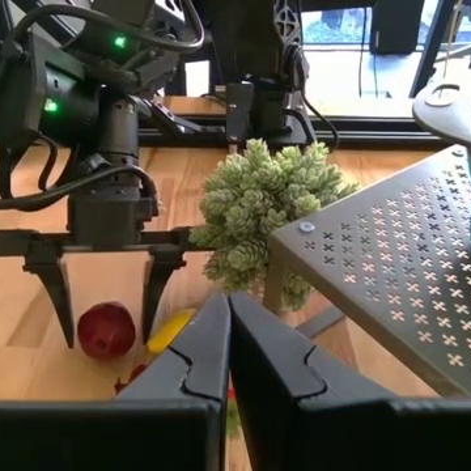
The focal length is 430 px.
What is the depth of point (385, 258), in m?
0.25
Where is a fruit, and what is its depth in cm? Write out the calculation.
Location: (105, 331)
Edge pixels: (77, 338), (133, 324)
Apparent size = √((133 − 77)² + (338 − 324)²) = 58 px
True size ≈ 4.5 cm
Depth = focal length × true size / apparent size = 430 × 4.5 / 58 = 33.4 cm
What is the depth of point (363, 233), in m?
0.26
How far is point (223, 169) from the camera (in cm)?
34.5
